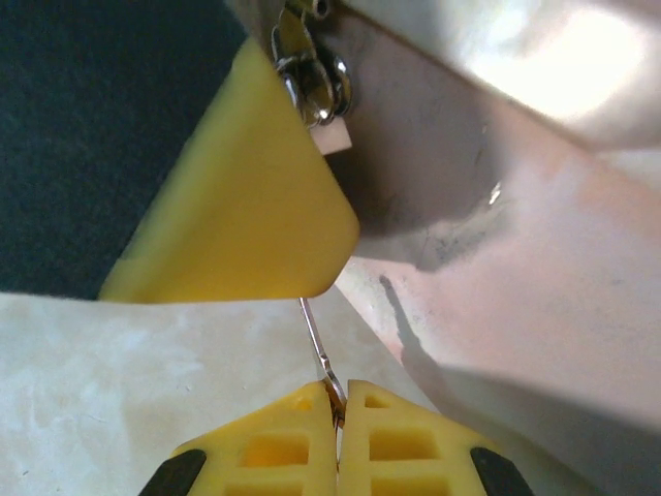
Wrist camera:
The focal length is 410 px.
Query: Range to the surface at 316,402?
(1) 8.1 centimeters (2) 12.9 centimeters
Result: (1)
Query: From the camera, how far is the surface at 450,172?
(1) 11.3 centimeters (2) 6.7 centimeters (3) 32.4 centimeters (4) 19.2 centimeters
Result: (2)
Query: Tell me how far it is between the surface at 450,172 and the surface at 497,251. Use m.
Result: 0.015 meters.
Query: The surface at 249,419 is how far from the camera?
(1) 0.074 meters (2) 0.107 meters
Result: (1)
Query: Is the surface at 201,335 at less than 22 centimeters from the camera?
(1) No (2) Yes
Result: (2)
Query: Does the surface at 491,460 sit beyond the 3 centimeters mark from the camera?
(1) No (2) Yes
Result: (2)
